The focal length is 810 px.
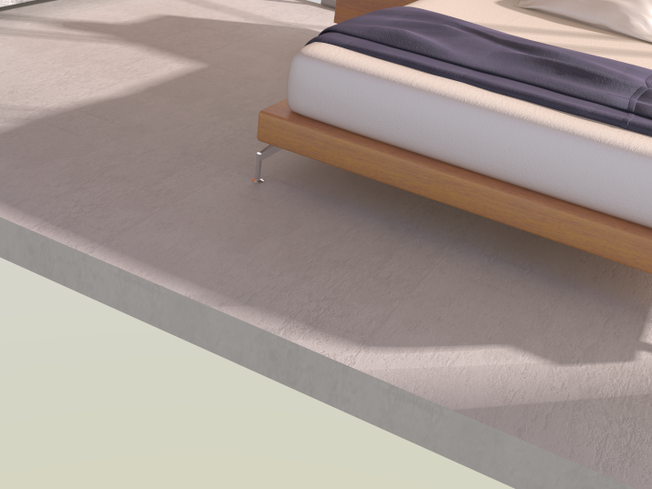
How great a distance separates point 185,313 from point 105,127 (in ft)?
4.51

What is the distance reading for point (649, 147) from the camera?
2668 millimetres

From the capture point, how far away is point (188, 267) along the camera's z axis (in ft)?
9.02

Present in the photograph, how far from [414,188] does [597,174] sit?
0.67m

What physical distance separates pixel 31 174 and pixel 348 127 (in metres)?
1.25

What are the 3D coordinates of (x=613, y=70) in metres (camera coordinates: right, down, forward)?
(1.18, -0.71, 3.28)

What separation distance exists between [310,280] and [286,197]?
613 mm

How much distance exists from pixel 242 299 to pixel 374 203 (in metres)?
0.92

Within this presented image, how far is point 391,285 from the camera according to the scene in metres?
2.80

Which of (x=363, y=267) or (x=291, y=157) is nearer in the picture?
(x=363, y=267)

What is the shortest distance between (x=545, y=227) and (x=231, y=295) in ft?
3.69

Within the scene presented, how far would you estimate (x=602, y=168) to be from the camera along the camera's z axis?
8.83 ft

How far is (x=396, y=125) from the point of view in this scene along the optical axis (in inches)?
118

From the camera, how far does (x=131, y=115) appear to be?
12.5 feet

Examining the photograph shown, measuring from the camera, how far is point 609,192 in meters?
2.71

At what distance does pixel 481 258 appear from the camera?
304 cm

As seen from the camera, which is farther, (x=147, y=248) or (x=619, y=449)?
(x=147, y=248)

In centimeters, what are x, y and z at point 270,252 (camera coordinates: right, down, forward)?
(-20, 3, 290)

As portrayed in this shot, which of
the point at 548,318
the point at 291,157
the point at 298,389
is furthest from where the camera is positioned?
the point at 291,157

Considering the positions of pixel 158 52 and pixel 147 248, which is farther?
pixel 158 52

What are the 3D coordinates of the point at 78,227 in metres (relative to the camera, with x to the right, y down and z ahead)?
(-0.87, -0.06, 2.89)

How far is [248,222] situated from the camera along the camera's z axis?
3.07m

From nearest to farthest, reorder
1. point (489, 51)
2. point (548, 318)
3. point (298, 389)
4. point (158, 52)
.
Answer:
point (298, 389) < point (548, 318) < point (489, 51) < point (158, 52)
